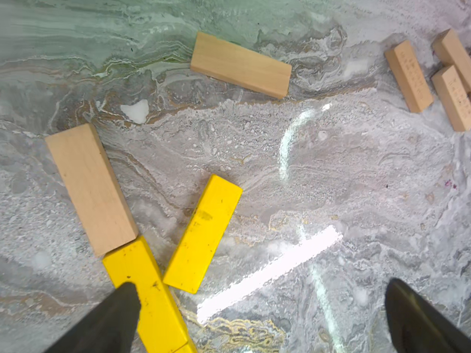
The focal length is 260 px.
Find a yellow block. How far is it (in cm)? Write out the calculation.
Position in the image: (193, 256)
Edge pixels: (186, 227), (219, 242)
Span in the image = √((219 - 186)² + (242 - 227)²) = 36 px
True span ≈ 2.9 cm
Depth = focal length × true span / span in the image = 260 × 2.9 / 36 = 20.9 cm
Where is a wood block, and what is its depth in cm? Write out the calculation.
Position in the image: (223, 60)
Edge pixels: (194, 50), (288, 82)
Span in the image = √((288 - 194)² + (82 - 50)²) = 99 px
True span ≈ 8.8 cm
Depth = focal length × true span / span in the image = 260 × 8.8 / 99 = 23.1 cm
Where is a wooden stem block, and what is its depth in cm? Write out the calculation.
Position in the image: (400, 57)
Edge pixels: (396, 46), (423, 110)
Span in the image = √((423 - 396)² + (110 - 46)²) = 69 px
True span ≈ 7.5 cm
Depth = focal length × true span / span in the image = 260 × 7.5 / 69 = 28.3 cm
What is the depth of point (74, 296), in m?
0.197
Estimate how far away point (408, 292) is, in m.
0.083
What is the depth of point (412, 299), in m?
0.080
